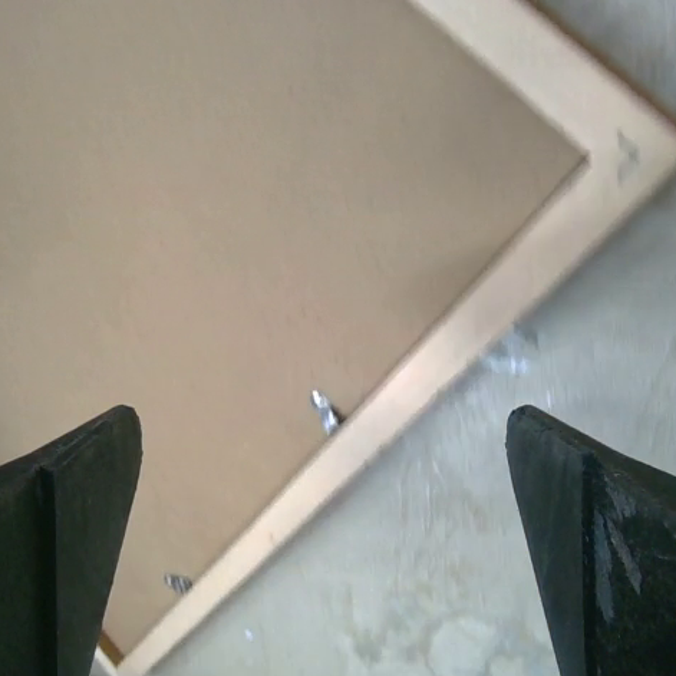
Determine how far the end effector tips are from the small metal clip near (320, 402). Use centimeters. About 9.2 cm
